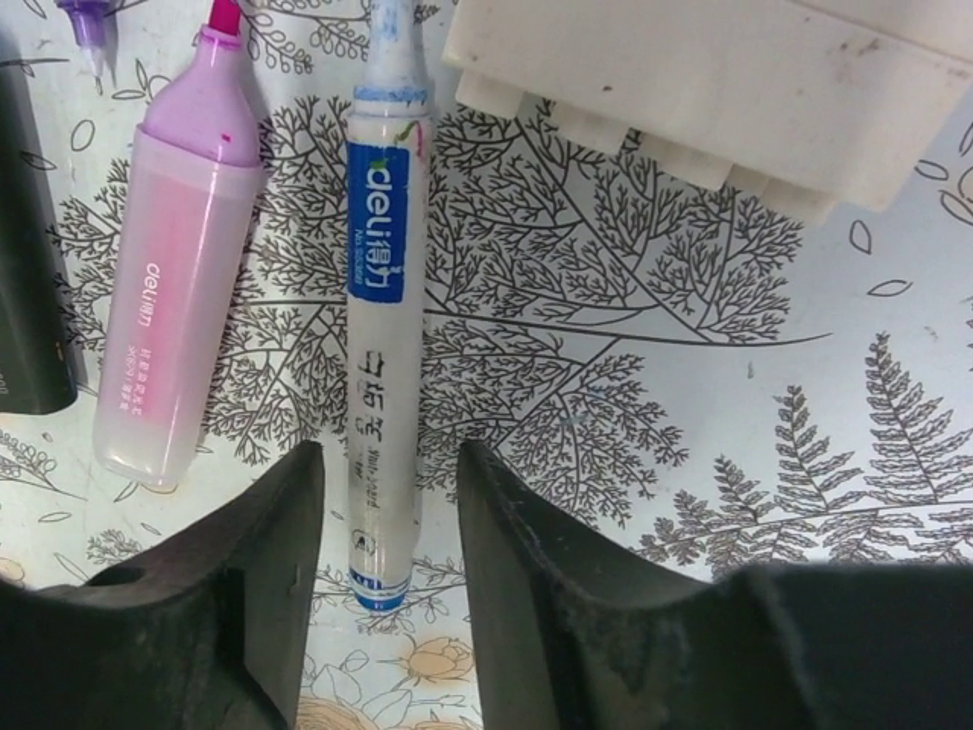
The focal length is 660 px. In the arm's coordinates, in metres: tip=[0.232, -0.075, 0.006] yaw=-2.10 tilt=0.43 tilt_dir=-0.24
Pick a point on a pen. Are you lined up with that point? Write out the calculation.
Pen: at (388, 125)
Spot straight below the gripper: (388, 453)
Error right in the picture: about 0.003 m
Error up in the picture: about 0.071 m
Picture right, in the arm's axes = (cos(yaw), sin(yaw)) = (cos(-2.10), sin(-2.10)) = (-0.505, -0.863)
Picture up, in the arm's axes = (-sin(yaw), cos(yaw)) = (0.863, -0.505)
Move = error right * picture right + error up * picture up = 0.003 * (-0.505, -0.863) + 0.071 * (0.863, -0.505) = (0.060, -0.038) m
New position = tip + move = (0.232, -0.075) + (0.060, -0.038) = (0.292, -0.113) m
Length of the move = sqrt(0.060^2 + (-0.038)^2) = 0.071 m
Lined up (within 0.02 m)? 0.071 >= 0.02, so no
